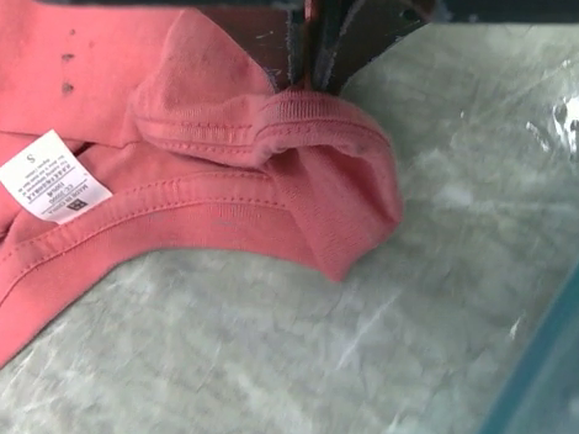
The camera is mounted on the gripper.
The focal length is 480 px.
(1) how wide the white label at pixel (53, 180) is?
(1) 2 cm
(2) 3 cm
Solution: (2) 3 cm
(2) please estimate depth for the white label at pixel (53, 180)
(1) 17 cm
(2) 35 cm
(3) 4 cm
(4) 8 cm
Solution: (1) 17 cm
